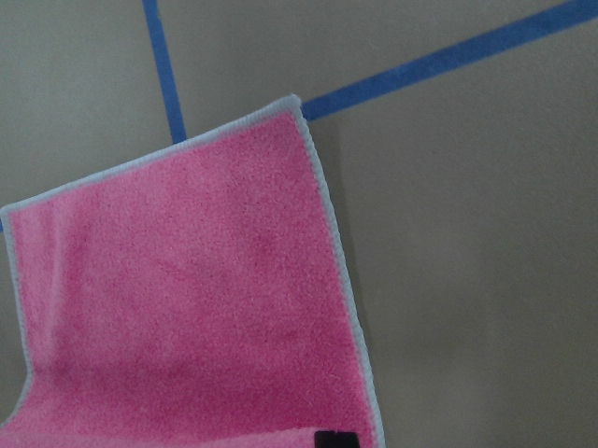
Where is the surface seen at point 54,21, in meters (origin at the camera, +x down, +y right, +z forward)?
(-0.134, -0.161, 0.286)

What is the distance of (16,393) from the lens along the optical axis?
0.988ft

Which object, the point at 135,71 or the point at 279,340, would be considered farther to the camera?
the point at 135,71

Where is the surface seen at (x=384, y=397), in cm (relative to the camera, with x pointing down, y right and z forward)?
(8.0, 4.0, 19.8)

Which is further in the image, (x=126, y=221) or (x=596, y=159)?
(x=126, y=221)

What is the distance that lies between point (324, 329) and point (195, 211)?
94 mm

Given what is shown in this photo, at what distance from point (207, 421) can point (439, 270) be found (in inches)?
5.75

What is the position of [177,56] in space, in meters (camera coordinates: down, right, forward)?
(-0.094, -0.068, 0.244)

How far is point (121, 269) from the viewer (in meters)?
0.259

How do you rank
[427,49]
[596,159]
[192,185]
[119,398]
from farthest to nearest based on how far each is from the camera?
[119,398] > [192,185] > [427,49] > [596,159]

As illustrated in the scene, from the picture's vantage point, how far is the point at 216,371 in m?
0.231

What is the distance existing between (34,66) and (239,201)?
19.0 cm

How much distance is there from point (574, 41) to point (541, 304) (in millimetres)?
105

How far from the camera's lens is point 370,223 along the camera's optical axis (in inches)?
7.91

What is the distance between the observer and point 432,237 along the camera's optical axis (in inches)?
7.48

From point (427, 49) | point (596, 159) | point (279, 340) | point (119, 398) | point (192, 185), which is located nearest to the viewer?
point (596, 159)

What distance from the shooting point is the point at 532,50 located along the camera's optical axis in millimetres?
174

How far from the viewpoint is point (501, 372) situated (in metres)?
0.180

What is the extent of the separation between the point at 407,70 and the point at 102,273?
209 mm

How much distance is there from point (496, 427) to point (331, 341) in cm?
7.8

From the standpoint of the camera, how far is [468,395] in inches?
7.27

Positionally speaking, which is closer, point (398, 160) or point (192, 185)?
point (398, 160)

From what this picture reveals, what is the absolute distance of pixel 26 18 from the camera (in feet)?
0.977
